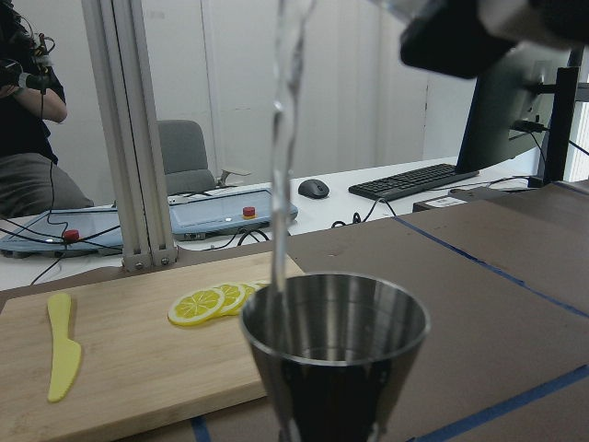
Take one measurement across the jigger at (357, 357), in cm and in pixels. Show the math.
Actual span ≈ 5.4 cm
Endpoints: (253, 357), (415, 357)
Apparent span = 415 − 253 = 162 px
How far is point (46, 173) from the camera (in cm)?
126.5
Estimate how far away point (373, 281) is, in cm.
17.4
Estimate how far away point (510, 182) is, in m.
1.27
